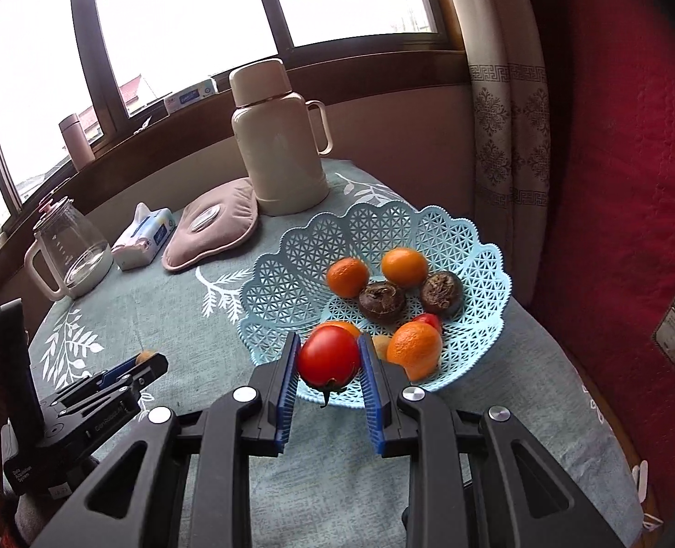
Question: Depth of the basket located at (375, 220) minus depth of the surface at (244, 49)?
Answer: -27.2 cm

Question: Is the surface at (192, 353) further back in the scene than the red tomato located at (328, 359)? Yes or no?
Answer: Yes

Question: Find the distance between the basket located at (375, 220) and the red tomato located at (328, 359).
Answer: 22.2 cm

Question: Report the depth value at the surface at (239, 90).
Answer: 33.2 cm

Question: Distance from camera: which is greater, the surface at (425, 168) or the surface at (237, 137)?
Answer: The surface at (425, 168)

